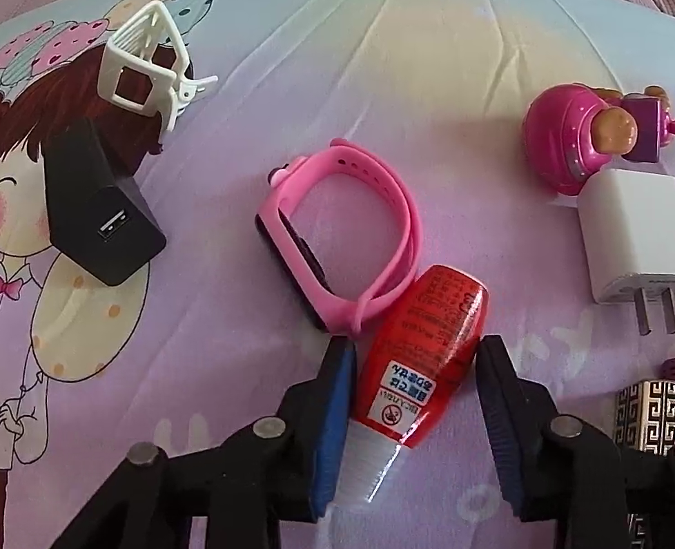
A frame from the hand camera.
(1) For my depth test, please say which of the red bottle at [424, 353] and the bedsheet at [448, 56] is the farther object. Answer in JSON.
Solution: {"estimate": "bedsheet"}
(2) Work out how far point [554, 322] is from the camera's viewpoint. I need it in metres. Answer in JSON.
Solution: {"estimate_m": 0.127}
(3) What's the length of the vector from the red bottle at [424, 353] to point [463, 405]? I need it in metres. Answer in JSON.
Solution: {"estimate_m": 0.025}
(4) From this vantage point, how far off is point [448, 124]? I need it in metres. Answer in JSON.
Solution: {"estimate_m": 0.161}
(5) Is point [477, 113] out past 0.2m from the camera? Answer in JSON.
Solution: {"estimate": false}
